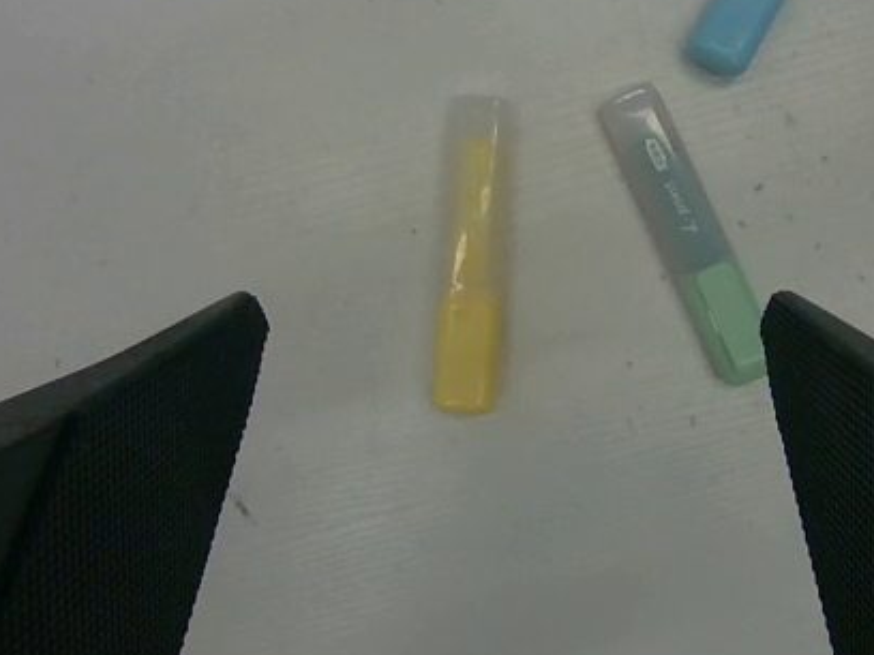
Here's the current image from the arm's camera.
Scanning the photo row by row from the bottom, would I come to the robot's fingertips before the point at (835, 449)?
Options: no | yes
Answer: no
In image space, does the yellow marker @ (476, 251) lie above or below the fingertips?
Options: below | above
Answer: above
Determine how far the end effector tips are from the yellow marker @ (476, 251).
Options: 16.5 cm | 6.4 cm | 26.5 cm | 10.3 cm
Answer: 16.5 cm
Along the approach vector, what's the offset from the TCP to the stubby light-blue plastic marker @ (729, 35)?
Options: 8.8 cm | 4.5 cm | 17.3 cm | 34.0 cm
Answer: 17.3 cm
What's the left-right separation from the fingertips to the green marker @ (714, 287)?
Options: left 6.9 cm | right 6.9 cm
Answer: right 6.9 cm
